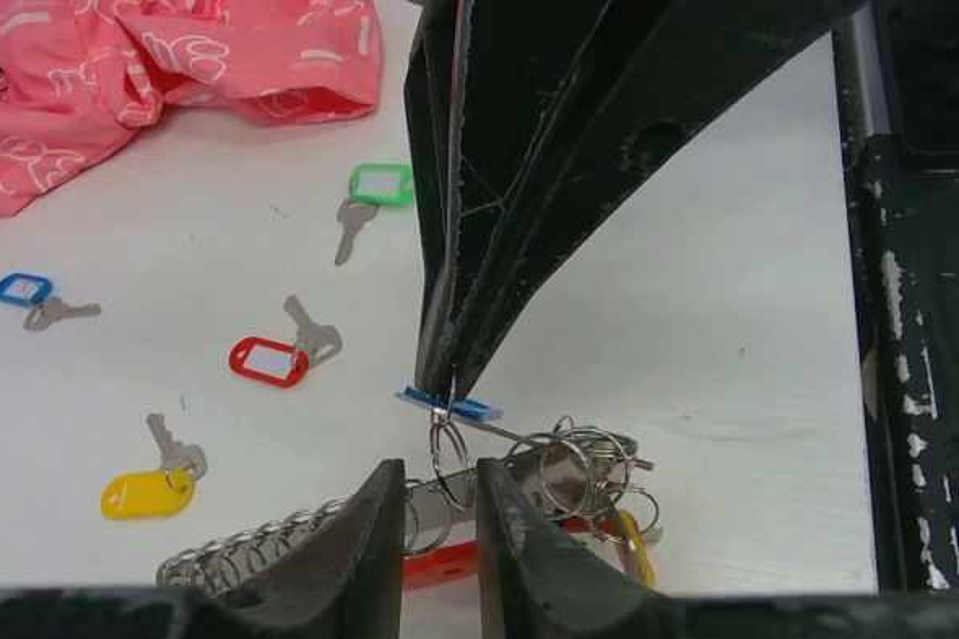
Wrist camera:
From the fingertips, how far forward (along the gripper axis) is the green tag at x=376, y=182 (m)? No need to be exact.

0.24 m

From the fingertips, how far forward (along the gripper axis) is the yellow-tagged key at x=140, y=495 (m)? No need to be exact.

0.07 m

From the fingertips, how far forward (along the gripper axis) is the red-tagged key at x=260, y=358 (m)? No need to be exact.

0.14 m

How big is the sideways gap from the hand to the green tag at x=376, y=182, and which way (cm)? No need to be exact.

4 cm left

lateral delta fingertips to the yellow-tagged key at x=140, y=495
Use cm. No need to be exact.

14 cm left

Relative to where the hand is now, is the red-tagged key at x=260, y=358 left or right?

left

